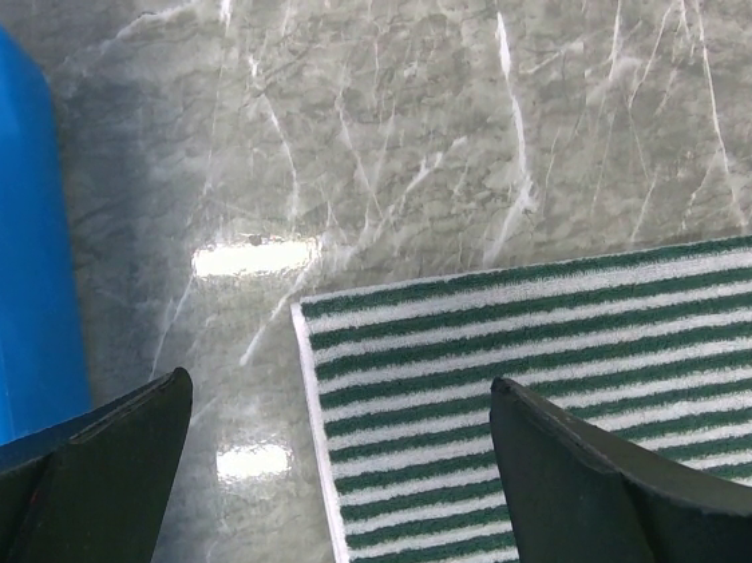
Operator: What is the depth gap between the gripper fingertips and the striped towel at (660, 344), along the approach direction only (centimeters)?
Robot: 9.7
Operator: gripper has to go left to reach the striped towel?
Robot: no
